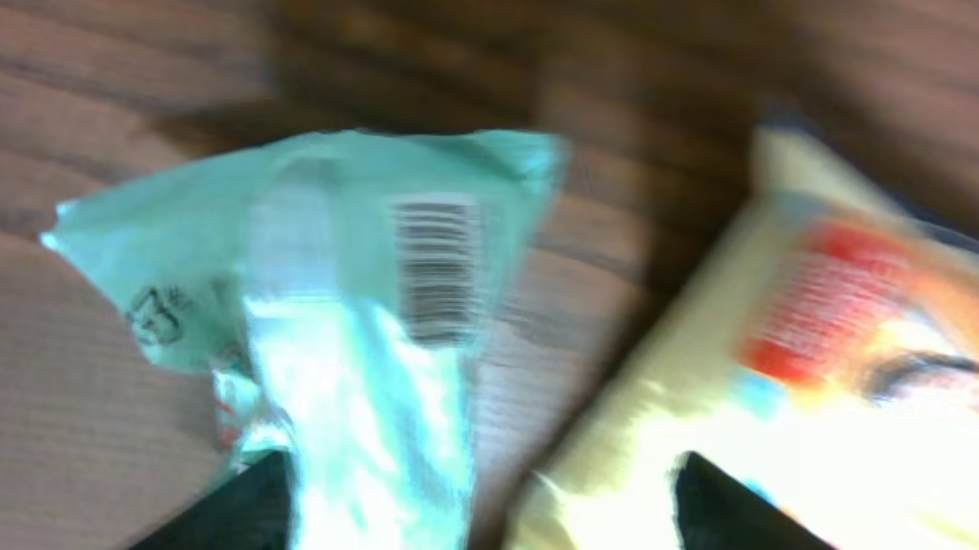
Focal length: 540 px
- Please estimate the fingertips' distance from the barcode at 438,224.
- 4.6 cm
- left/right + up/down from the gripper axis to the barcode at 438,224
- left 0.5 cm / up 4.5 cm
